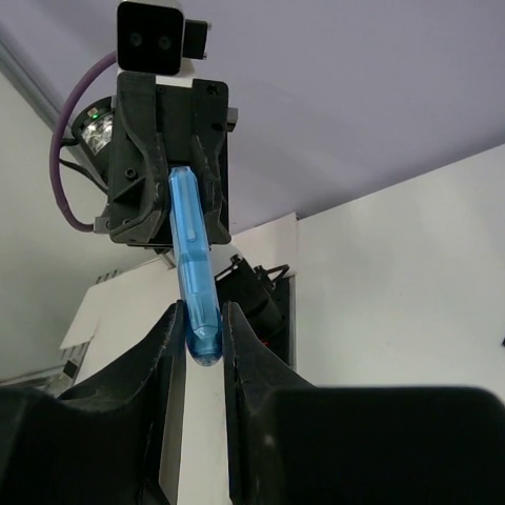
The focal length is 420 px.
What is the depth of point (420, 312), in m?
0.549
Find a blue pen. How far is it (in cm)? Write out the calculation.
Pixel: (195, 279)
Opposite edges: (178, 268), (211, 263)
Apparent size = sqrt((211 - 178)^2 + (268 - 263)^2) = 33 px
Real size: about 1.2 cm
Depth = focal length * real size / apparent size = 420 * 1.2 / 33 = 15.3 cm
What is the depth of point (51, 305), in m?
1.289
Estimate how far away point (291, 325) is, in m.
0.654
